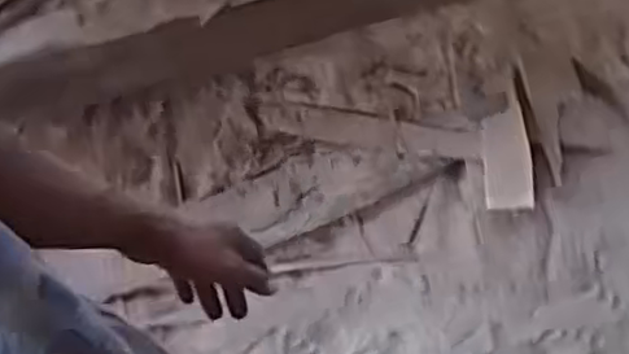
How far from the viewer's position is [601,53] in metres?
1.576

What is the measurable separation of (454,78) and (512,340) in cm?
48.9

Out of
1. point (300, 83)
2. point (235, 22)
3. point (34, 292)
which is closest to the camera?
point (34, 292)

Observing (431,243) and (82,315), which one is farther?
(431,243)

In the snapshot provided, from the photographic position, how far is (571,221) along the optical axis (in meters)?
1.522

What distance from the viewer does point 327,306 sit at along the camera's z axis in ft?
4.969

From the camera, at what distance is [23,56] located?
145.0 centimetres

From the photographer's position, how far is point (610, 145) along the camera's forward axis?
61.70 inches

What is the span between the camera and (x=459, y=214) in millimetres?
1538

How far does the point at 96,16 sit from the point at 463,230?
2.396 ft

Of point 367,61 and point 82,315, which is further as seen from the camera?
point 367,61

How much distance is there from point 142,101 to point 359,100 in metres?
0.404

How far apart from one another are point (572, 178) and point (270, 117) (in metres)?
0.575

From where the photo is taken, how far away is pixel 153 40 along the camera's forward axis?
1.486 m

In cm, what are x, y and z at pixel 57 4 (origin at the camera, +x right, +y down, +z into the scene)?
(-42.8, -28.9, 145.7)

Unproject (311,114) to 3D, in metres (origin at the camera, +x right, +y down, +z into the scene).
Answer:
(-0.004, -0.118, 1.624)

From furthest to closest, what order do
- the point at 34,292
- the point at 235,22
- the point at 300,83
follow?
1. the point at 300,83
2. the point at 235,22
3. the point at 34,292

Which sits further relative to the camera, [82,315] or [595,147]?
[595,147]

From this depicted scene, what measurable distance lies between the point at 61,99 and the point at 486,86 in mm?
770

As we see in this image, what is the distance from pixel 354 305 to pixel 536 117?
0.487 meters

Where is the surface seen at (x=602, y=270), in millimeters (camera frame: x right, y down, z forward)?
(503, 163, 1481)

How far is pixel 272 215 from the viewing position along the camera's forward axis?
158.1 cm

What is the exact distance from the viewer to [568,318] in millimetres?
1453
